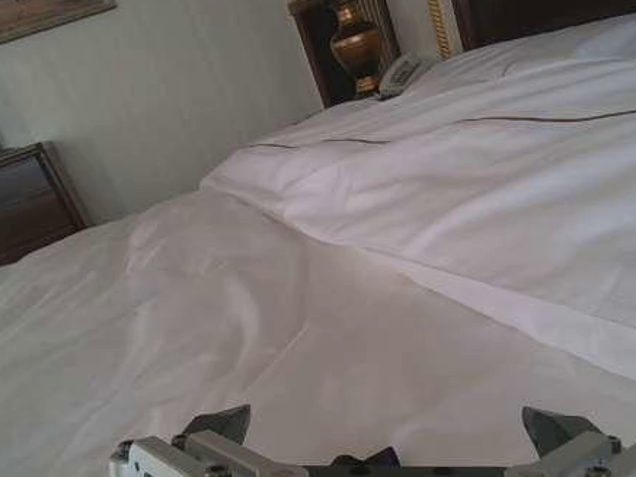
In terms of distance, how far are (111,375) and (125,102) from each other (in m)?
2.932

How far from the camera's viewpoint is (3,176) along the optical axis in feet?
8.912

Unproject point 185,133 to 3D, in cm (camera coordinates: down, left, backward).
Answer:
(-59.4, 74.5, -337.0)

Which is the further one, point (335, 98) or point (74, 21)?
point (335, 98)

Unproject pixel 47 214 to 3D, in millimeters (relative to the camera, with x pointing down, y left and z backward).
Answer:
(-107, 1269, -2794)

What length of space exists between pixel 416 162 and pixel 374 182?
0.069m

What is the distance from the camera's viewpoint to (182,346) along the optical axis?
1.881ft

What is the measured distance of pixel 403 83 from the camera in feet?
6.600

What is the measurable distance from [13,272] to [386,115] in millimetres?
860

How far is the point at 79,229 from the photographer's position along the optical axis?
9.368 feet

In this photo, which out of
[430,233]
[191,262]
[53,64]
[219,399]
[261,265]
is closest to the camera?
[219,399]

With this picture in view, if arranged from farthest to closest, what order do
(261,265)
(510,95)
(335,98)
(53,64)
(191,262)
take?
(335,98) > (53,64) > (191,262) > (261,265) > (510,95)

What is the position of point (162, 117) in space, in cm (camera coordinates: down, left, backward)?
(-67.2, 86.0, -331.7)

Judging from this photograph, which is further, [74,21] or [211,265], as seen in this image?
[74,21]

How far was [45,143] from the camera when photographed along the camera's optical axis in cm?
315.5

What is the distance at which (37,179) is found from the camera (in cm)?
275.8

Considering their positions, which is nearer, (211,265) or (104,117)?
(211,265)

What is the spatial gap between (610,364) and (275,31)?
3398 mm

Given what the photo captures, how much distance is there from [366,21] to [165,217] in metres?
1.466

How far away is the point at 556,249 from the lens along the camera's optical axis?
0.372m

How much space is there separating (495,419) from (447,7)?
6.431 feet

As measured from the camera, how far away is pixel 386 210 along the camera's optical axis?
0.612 m

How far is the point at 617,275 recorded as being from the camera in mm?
315
